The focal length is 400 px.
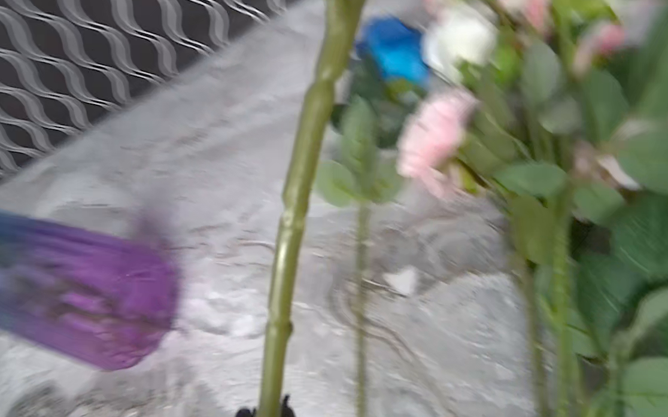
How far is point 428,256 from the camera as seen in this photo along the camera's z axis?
11.67 inches

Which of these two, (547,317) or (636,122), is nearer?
(636,122)

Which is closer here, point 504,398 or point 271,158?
point 504,398

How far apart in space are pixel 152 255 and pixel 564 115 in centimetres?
31.7

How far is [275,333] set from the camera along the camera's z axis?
0.295 ft

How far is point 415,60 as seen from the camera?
1.028 ft

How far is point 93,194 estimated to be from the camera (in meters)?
0.463

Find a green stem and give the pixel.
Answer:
(297, 189)

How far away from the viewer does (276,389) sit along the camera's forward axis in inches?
3.43

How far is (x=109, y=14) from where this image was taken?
0.435 m

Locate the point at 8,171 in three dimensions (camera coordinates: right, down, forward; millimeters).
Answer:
(-547, -58, 592)

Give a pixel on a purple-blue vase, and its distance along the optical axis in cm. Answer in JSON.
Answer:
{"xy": [82, 286], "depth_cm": 27.4}

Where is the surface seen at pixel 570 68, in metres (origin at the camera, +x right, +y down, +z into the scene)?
(0.134, -0.076, 0.259)

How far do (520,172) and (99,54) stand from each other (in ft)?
1.620

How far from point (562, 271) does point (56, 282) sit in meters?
0.320

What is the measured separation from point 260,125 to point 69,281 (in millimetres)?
219

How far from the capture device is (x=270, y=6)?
1.542 ft

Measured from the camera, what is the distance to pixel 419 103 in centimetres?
31.9

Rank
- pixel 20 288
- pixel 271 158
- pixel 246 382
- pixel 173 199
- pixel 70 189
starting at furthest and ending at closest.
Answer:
pixel 70 189 > pixel 173 199 > pixel 271 158 > pixel 246 382 > pixel 20 288
